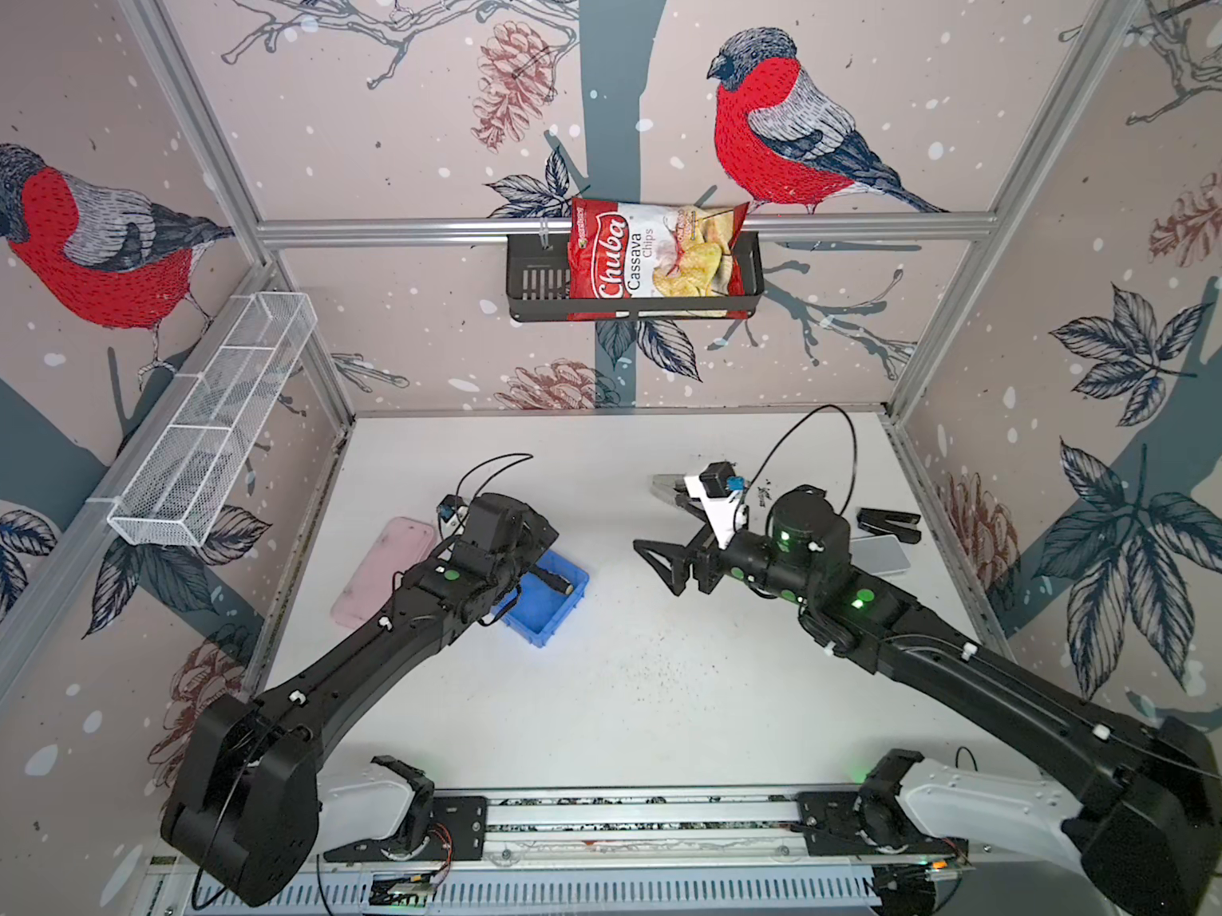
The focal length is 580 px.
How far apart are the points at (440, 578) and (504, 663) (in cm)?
36.6
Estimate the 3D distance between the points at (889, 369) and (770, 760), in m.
0.807
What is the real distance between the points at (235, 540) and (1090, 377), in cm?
126.6
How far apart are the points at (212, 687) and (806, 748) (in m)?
0.864
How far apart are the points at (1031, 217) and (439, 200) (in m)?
0.925
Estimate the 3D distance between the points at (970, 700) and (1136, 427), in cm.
48.4
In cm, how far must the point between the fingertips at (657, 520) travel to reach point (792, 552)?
19.6
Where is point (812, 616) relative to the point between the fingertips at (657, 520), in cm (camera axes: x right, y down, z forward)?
13.5, 7.8, -15.7
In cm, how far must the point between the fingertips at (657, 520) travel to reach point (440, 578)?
27.5
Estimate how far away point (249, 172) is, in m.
0.894
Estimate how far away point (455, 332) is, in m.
1.126
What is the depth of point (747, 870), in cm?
72.4
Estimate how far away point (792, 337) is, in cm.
115.0
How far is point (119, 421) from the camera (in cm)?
70.6
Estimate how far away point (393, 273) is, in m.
1.038
